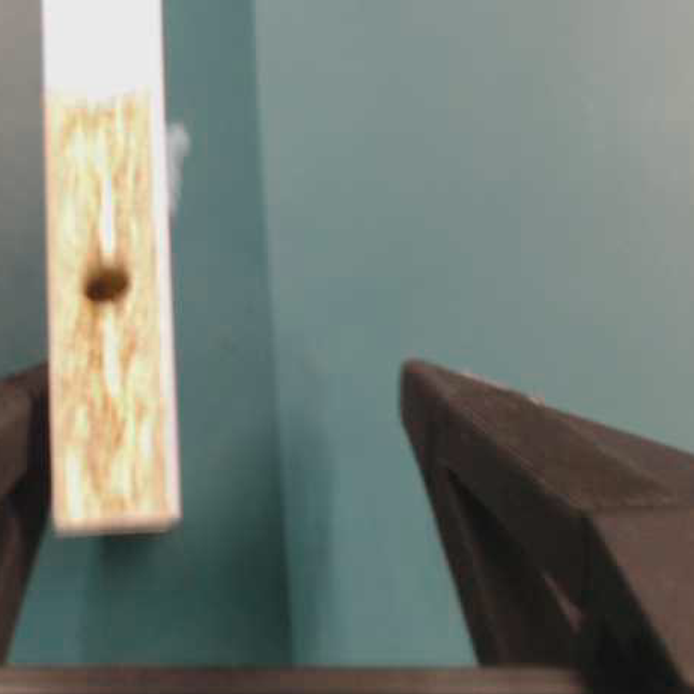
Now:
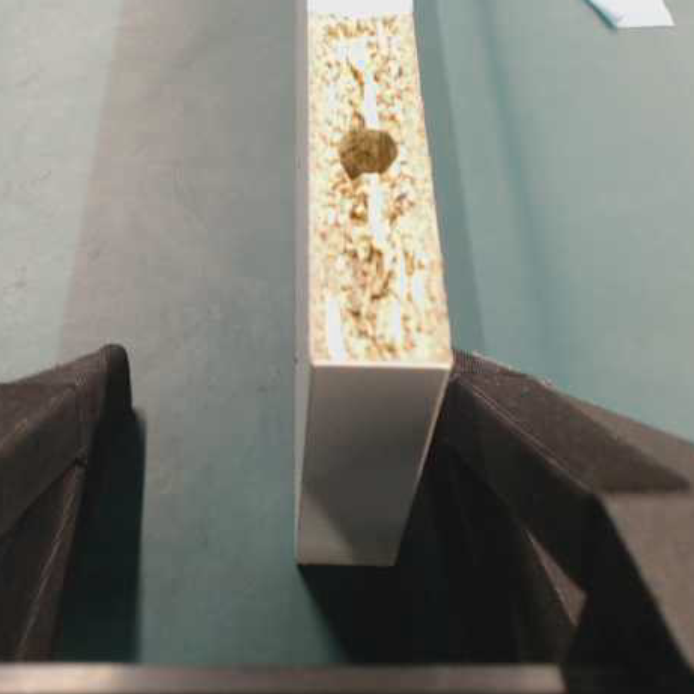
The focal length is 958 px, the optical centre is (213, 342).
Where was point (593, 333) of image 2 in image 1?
[321, 349]
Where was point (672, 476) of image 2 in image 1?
on the gripper
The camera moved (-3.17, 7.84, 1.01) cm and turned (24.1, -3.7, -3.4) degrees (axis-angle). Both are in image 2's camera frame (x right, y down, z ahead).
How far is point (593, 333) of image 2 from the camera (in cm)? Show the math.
Match in image 1: (321, 349)
Lens distortion: small
With the camera's turn undone = (321, 349) rotated by (-24.1, 3.7, 3.4) degrees = (386, 791)
Disparity in y = 791 - 333 = 458 px
Pixels from centre = 791 - 342 = 449 px
Depth = (focal length · move down - pixels from centre · move ahead) / disparity = (958 · 7.84 - 449 · 1.01) / 458 = (7510.72 - 453.49) / 458 = 7057.23 / 458 = 15.4 cm
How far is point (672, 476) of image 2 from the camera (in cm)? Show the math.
Match in image 1: it moves with the camera, so can't triangulate
Depth ≈ 8.7 cm
